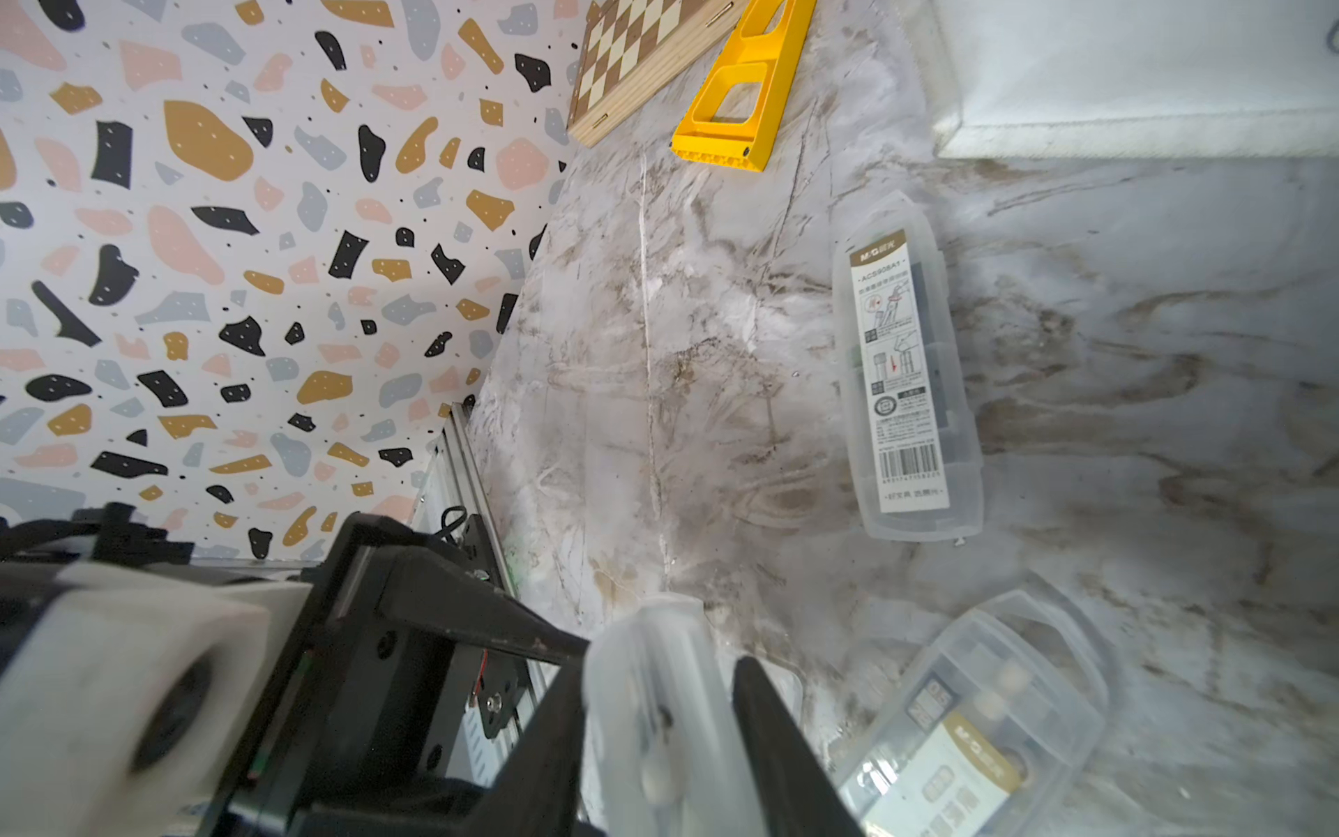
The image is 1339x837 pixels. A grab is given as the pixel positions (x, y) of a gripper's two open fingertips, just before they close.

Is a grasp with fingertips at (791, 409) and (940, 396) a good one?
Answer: No

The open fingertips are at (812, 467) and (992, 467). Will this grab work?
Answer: No

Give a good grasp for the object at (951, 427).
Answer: [[825, 361], [993, 319]]

